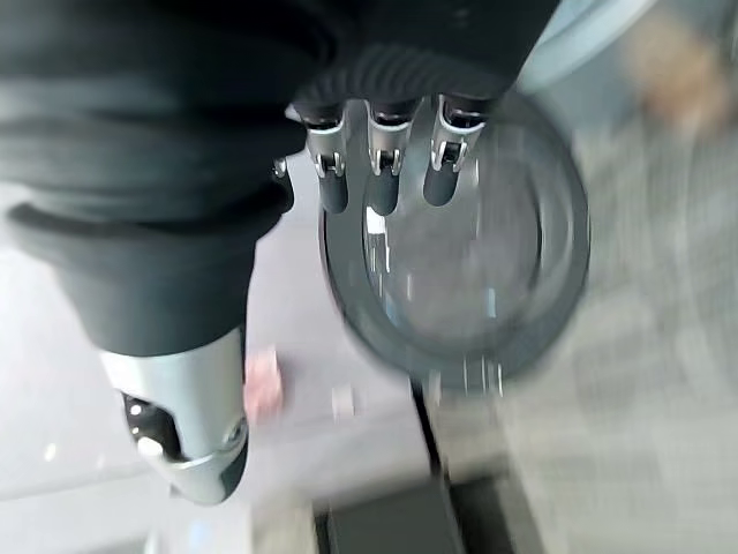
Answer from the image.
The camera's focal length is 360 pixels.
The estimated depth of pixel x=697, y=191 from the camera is 59.2cm.
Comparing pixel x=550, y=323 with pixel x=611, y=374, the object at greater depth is pixel x=611, y=374.
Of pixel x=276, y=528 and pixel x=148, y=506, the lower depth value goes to pixel x=276, y=528.
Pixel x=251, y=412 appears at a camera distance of 124.3cm.
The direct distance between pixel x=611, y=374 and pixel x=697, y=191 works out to 37.7cm.
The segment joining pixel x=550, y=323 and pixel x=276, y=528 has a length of 73.5cm.
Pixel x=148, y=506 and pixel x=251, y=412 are 39.3cm apart.
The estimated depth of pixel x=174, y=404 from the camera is 6.9cm.
